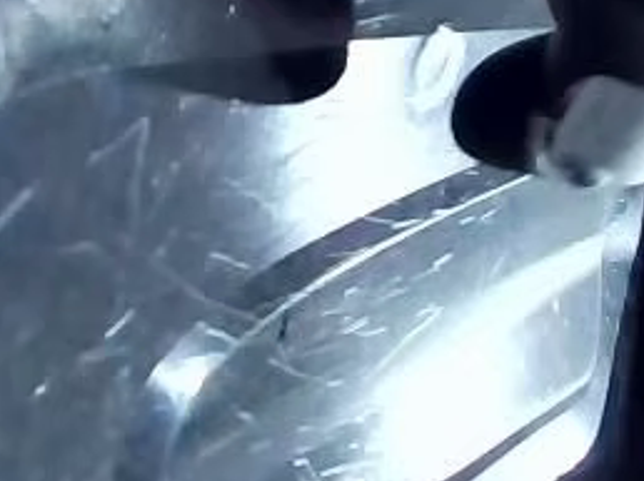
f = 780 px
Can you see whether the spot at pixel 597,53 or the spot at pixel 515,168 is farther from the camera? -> Looks like the spot at pixel 515,168.
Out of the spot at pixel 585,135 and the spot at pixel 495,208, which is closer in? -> The spot at pixel 585,135 sits closer.
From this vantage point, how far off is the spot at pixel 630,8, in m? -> I'd estimate 0.070 metres.
